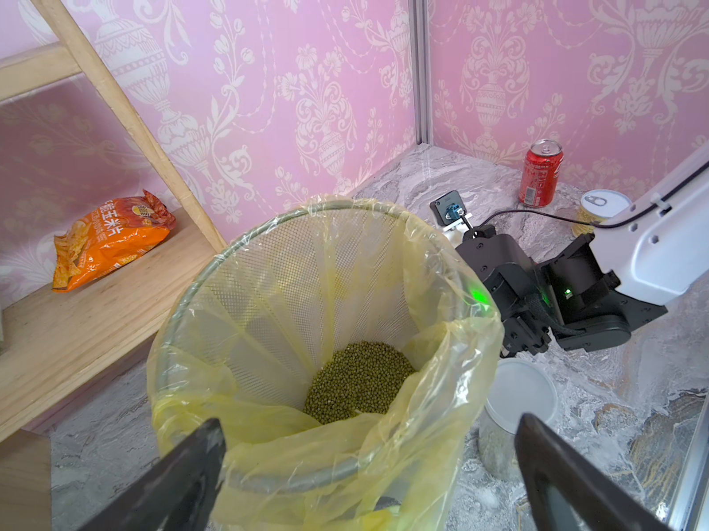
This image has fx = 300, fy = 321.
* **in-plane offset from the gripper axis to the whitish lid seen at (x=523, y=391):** right: 12.5 cm, down: 11.2 cm
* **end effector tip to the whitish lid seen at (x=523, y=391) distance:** 20.0 cm
